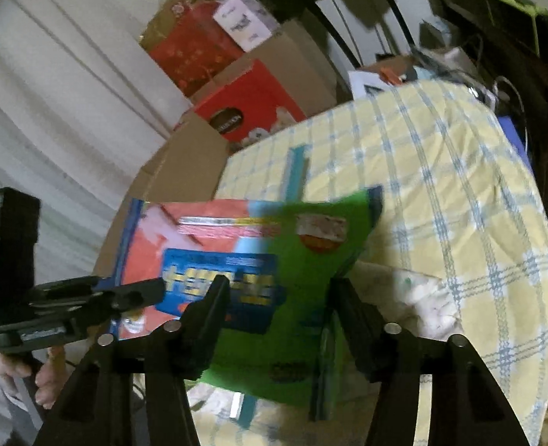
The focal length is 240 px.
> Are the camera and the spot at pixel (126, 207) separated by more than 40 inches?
No.
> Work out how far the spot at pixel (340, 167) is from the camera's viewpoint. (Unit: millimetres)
219 millimetres.
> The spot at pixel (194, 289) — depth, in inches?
5.9 inches.
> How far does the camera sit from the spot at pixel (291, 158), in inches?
10.8 inches.
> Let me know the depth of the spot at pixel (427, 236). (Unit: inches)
5.3 inches.
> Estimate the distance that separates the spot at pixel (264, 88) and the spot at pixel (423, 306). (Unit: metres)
0.547 metres.
